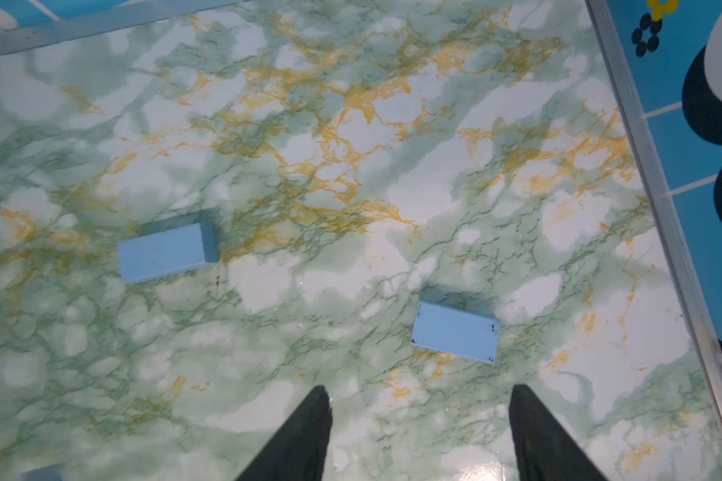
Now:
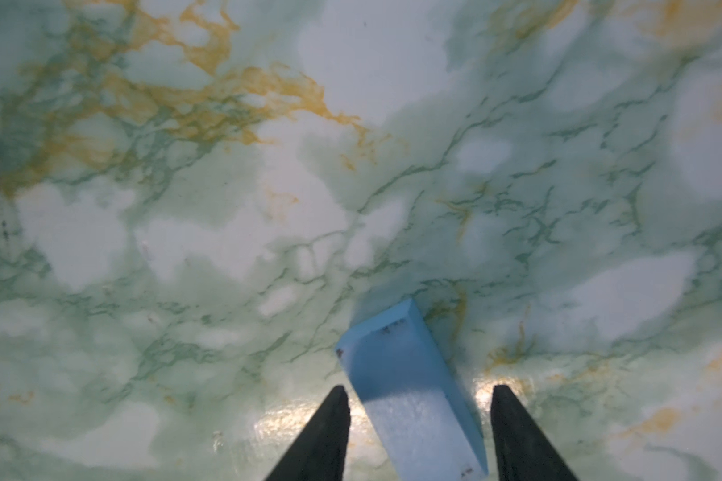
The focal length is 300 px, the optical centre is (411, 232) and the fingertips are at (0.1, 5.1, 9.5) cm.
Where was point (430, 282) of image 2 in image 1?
[448, 294]
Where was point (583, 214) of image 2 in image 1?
[513, 259]
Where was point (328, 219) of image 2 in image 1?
[399, 266]
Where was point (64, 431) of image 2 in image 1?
[225, 407]
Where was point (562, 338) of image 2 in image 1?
[511, 317]
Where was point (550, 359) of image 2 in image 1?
[507, 329]
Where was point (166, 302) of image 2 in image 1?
[308, 315]
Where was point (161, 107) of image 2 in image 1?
[320, 217]
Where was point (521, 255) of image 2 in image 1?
[489, 279]
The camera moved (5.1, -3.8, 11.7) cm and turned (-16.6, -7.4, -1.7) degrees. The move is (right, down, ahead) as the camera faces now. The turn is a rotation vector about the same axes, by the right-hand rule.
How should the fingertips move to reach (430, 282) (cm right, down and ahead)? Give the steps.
Same point in image 1: (448, 294)
Lens distortion: small
With the camera's turn undone = (448, 294) rotated by (16.6, 7.4, 1.7) degrees = (487, 208)
Shift in y = 208 - 282 = -74 px
Pixels from centre = 208 - 232 = -24 px
Depth = (focal length × move down - pixels from centre × move ahead) / shift = (300 × (-3.8) - (-24) × 11.7) / (-74) = (-1140 - (-280.8)) / (-74) = -859.2 / (-74) = 11.6 cm
Right of the camera = (x - centre x) × depth / focal length = (430 - 411) × 11.6 / 300 = 0.7 cm
Down from the camera = (y - centre y) × depth / focal length = (282 - 232) × 11.6 / 300 = 1.9 cm
From the fingertips = (right, down, depth) - fingertips = (0.7, 1.9, 11.6) - (0.1, 5.1, 9.5) = (0.6, -3.2, 2.1) cm
Would the fingertips close on that exact spot? no
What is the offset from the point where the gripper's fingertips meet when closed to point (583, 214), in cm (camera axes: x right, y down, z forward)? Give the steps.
Same point in image 1: (513, 259)
Lens distortion: small, but non-square pixels can throw off triangulation
Depth ≈ 10.0 cm
Right of the camera = (x - centre x) × depth / focal length = (583 - 411) × 10.0 / 300 = 5.7 cm
Down from the camera = (y - centre y) × depth / focal length = (214 - 232) × 10.0 / 300 = -0.6 cm
From the fingertips = (right, down, depth) - fingertips = (5.7, -0.6, 10.0) - (0.1, 5.1, 9.5) = (5.6, -5.7, 0.5) cm
Would the fingertips close on that exact spot? no
